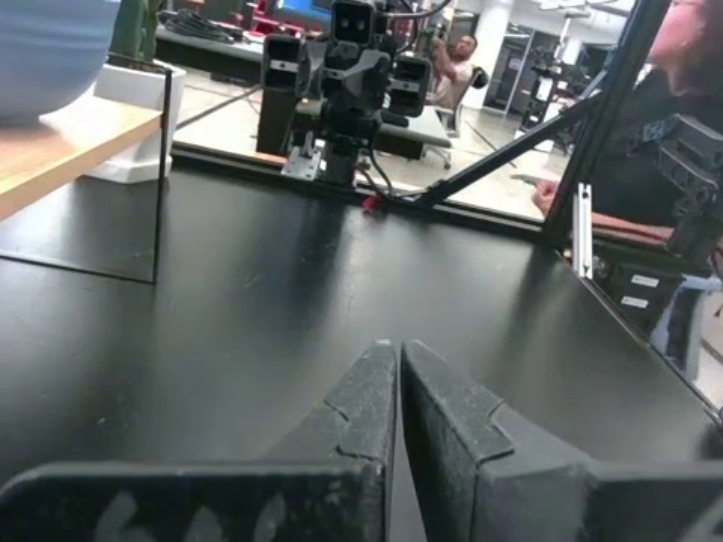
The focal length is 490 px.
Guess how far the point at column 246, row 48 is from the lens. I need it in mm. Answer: About 1124 millimeters.
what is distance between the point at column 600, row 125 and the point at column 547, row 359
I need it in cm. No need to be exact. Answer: About 43 centimeters.
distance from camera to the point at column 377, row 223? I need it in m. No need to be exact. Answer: About 0.70 meters.
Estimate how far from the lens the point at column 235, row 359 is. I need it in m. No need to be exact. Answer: About 0.37 meters.
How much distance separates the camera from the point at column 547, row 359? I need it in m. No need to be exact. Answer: About 0.47 meters.
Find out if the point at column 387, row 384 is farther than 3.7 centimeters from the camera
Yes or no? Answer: Yes.
